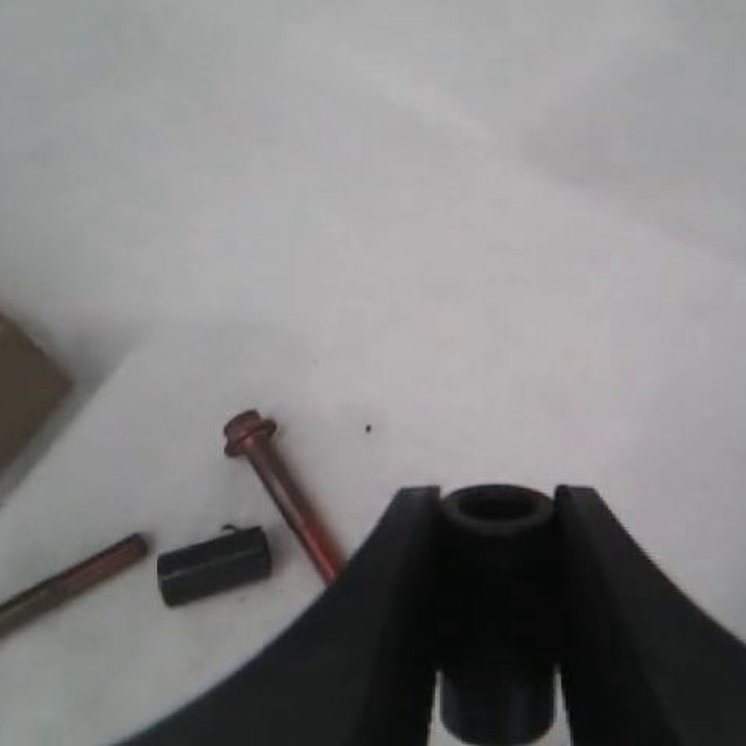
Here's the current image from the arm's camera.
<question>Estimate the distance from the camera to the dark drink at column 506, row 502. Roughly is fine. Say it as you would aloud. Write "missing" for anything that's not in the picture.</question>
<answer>missing</answer>
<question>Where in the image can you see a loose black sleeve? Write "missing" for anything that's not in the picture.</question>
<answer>column 216, row 563</answer>
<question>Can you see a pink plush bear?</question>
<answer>No.</answer>
